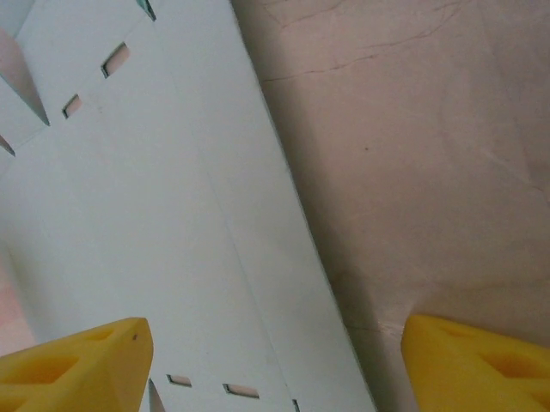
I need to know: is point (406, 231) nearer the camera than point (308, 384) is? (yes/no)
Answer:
yes
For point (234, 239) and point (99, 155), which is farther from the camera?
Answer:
point (99, 155)
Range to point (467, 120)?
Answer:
7.2 cm
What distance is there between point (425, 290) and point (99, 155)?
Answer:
15.0 cm
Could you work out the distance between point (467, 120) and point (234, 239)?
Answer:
8.1 cm
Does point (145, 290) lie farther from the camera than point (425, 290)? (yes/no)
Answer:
yes
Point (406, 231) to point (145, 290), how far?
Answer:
13.3 cm
